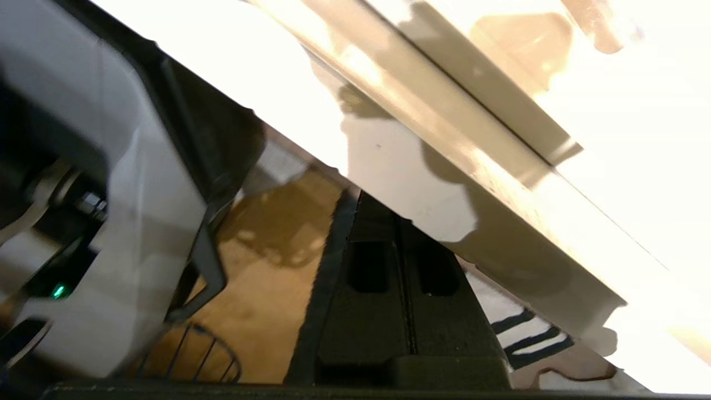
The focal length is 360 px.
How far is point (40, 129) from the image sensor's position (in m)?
0.302

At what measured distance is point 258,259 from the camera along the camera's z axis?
0.716 metres

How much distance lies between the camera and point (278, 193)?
2.001ft

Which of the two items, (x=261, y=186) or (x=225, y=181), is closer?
(x=225, y=181)

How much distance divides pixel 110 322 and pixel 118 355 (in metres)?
0.065

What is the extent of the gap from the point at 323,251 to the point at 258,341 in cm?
39.2

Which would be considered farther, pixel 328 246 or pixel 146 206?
pixel 328 246

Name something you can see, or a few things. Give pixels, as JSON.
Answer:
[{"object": "drawer", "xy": [500, 184]}]

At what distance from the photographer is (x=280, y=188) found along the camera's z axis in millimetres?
605

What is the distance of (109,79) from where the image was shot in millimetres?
255

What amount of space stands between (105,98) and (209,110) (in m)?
0.085

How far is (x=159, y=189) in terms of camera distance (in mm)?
319

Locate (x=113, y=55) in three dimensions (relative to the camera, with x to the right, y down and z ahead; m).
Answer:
(-0.166, -0.100, 0.244)

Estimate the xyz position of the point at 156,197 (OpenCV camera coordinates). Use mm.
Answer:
(-182, -3, 325)

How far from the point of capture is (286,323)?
2.732ft

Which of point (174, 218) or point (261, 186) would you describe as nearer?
point (174, 218)

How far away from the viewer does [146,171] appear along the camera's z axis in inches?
11.91
